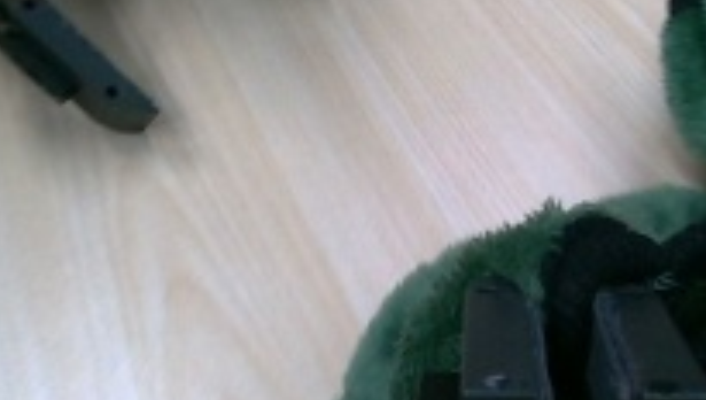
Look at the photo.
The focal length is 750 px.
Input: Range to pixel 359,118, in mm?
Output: about 227 millimetres
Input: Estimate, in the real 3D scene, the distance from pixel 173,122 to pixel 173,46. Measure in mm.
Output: about 32 millimetres
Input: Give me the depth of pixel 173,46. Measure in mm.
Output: about 256 millimetres
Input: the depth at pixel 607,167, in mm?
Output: about 204 millimetres
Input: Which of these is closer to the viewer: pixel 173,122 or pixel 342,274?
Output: pixel 342,274
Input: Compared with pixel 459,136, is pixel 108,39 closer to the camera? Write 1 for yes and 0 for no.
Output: 0
